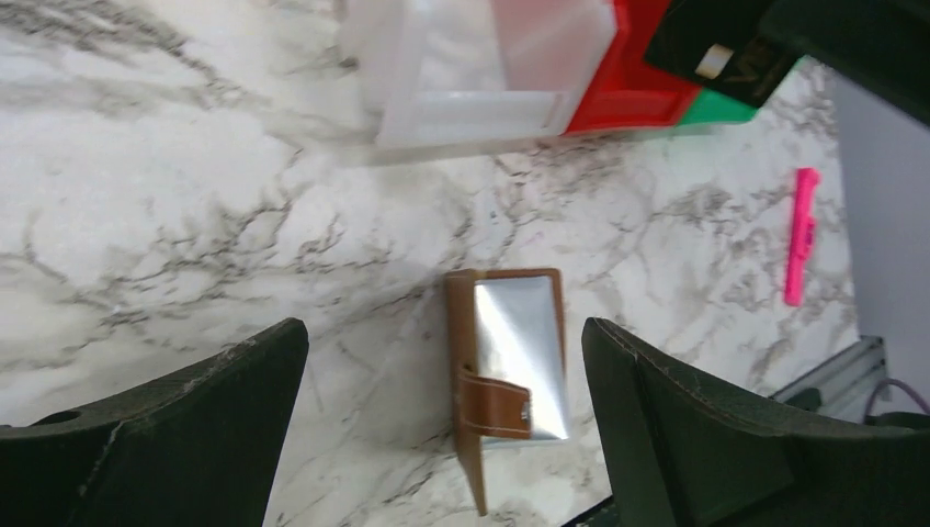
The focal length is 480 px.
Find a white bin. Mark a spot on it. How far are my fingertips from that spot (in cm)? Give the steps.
Where the fingertips would meet: pixel (446, 329), depth ≈ 14.9 cm
White bin: pixel (479, 66), depth ≈ 29.1 cm
Forward = object depth - fingertip depth = 29.1 - 14.9 = 14.2 cm
Right of the fingertips ≈ 1.4 cm
Down from the fingertips ≈ -14.3 cm
Straight-line distance = sqrt(forward^2 + right^2 + down^2) = sqrt(14.2^2 + 1.4^2 + (-14.3)^2) = 20.2 cm
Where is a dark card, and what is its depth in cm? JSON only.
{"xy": [709, 48], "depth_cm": 18.8}
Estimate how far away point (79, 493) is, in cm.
6.0
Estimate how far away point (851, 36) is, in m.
0.161
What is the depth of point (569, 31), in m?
0.255
